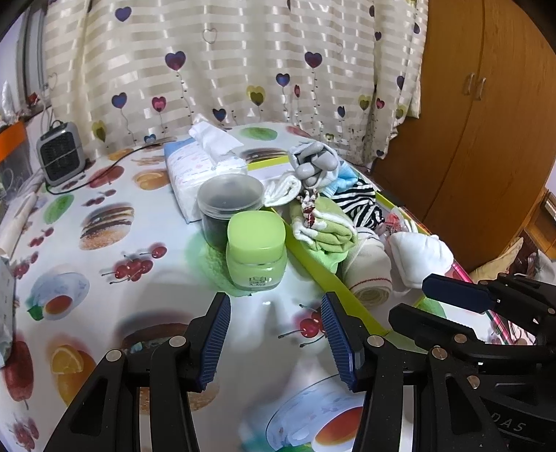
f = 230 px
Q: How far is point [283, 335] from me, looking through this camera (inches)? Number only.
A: 6.9
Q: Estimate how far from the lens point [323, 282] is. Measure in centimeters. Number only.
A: 20.0
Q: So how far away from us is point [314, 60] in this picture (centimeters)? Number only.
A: 63.0
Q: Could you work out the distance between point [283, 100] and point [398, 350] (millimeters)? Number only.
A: 753
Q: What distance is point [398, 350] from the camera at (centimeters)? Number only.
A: 6.5
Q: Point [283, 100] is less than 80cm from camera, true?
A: yep
